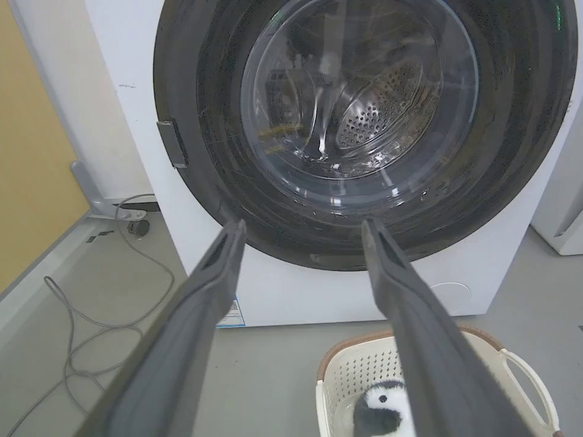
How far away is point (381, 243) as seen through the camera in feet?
0.29

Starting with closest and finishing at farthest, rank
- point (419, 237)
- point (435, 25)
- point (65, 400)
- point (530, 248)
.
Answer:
point (435, 25)
point (419, 237)
point (65, 400)
point (530, 248)

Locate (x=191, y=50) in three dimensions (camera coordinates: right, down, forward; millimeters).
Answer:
(-109, -184, 321)

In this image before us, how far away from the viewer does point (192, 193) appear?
42.4 cm

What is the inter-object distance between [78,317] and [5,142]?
490 mm

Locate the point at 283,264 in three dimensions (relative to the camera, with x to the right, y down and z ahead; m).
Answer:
(-0.014, 0.084, 0.542)

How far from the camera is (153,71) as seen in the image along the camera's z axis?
0.34m

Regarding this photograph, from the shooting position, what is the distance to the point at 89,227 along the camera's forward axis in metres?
1.08

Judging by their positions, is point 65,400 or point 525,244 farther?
point 525,244

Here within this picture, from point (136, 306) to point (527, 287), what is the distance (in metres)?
0.99

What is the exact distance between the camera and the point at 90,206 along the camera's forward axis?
104.7 centimetres

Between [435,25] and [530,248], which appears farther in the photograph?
[530,248]

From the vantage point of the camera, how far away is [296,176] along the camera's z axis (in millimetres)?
466

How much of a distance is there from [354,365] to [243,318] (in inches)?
10.11

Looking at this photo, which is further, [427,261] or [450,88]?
[427,261]

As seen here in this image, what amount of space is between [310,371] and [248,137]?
1.530 ft

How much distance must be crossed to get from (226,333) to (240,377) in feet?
0.36

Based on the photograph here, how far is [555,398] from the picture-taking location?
49.4 centimetres

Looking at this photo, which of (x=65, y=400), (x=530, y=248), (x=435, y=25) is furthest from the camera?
(x=530, y=248)

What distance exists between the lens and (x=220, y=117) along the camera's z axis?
0.38 m

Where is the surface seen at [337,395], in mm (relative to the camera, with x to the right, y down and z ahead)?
(77, 296, 496)

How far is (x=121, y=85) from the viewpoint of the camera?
14.44 inches

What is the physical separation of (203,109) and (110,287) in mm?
717
